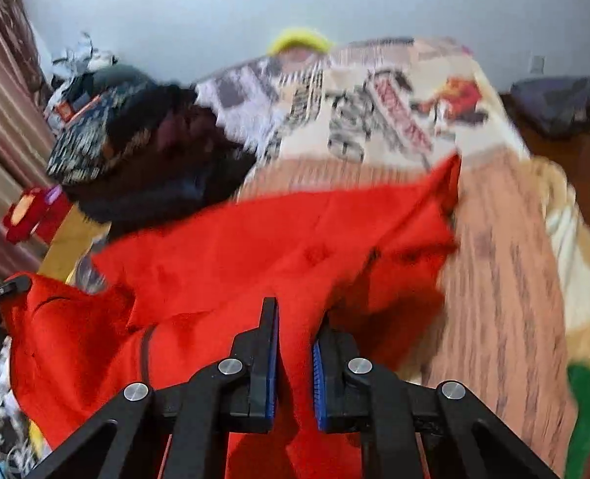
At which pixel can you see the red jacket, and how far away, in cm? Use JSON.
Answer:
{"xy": [277, 246], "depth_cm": 31.6}

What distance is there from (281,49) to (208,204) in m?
1.21

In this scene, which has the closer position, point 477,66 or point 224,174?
point 224,174

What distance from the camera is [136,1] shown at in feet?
3.46

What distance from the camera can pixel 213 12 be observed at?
1127 mm

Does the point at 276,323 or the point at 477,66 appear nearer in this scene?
the point at 276,323

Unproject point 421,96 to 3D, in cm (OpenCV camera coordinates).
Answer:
(25.6, -28.7, 52.1)

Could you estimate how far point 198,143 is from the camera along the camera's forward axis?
0.39 metres

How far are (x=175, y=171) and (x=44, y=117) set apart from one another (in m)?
1.71

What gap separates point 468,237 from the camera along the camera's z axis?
0.25m

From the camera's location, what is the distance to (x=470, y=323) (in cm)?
18.6

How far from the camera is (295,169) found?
1.402ft

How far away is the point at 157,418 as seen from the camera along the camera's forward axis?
0.06m

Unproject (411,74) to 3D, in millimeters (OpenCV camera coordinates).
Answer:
(254, -356, 548)

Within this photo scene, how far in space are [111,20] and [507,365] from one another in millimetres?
2042

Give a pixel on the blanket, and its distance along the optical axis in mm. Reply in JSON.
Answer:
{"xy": [508, 291], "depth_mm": 191}

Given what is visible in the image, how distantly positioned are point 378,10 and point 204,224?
4.206ft

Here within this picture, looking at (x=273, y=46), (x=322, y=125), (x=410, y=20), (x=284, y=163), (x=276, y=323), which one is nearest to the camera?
(x=276, y=323)

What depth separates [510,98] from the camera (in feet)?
3.63
